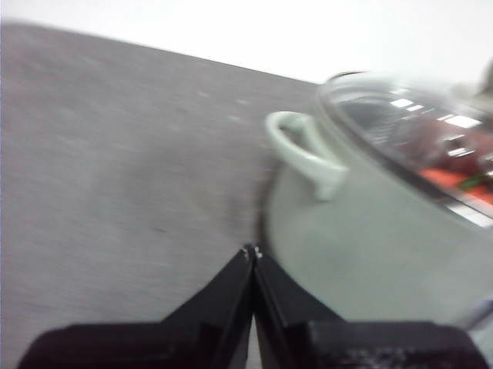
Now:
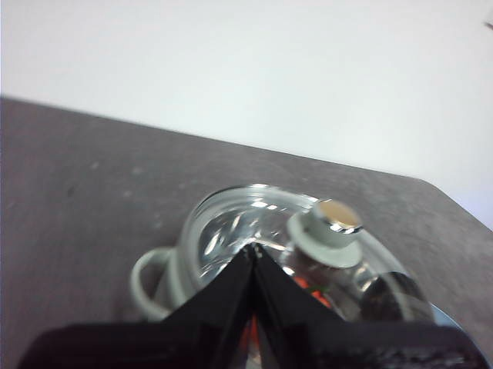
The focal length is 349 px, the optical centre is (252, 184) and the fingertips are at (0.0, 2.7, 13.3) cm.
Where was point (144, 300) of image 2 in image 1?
[293, 146]
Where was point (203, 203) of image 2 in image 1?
[330, 83]
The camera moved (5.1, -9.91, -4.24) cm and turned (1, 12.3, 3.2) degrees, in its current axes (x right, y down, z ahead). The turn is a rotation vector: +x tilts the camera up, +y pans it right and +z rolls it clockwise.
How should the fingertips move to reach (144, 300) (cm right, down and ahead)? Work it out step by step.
Match in image 1: (293, 146)
Lens distortion: small
Corrected for the turn = (293, 146) rotated by (-1, -12.3, -3.2) degrees = (216, 152)
Disparity in y = 152 - 300 = -148 px
Pixels from centre = 152 - 184 = -32 px
Depth = (focal length × move down - pixels from centre × move ahead) / disparity = (349 × (-9.91) - (-32) × (-4.24)) / (-148) = (-3458.59 - 135.68) / (-148) = -3594.27 / (-148) = 24.3 cm
Right of the camera = (x - centre x) × depth / focal length = (144 - 252) × 24.3 / 349 = -7.5 cm
Down from the camera = (y - centre y) × depth / focal length = (300 - 184) × 24.3 / 349 = 8.1 cm
From the fingertips = (right, down, depth) - fingertips = (-7.5, 8.1, 24.3) - (0.0, 2.7, 13.3) = (-7.5, 5.4, 11.0) cm
Between the fingers? no
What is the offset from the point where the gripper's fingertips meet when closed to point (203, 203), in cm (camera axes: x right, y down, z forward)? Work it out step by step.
Match in image 1: (330, 83)
Lens distortion: small
Corrected for the turn = (330, 83) rotated by (-1, -12.3, -3.2) degrees = (248, 90)
Disparity in y = 90 - 203 = -113 px
Pixels from centre = 90 - 184 = -94 px
Depth = (focal length × move down - pixels from centre × move ahead) / disparity = (349 × (-9.91) - (-94) × (-4.24)) / (-113) = (-3458.59 - 398.56) / (-113) = -3857.15 / (-113) = 34.1 cm
Right of the camera = (x - centre x) × depth / focal length = (203 - 252) × 34.1 / 349 = -4.8 cm
Down from the camera = (y - centre y) × depth / focal length = (203 - 184) × 34.1 / 349 = 1.9 cm
From the fingertips = (right, down, depth) - fingertips = (-4.8, 1.9, 34.1) - (0.0, 2.7, 13.3) = (-4.8, -0.8, 20.8) cm
Between the fingers? no
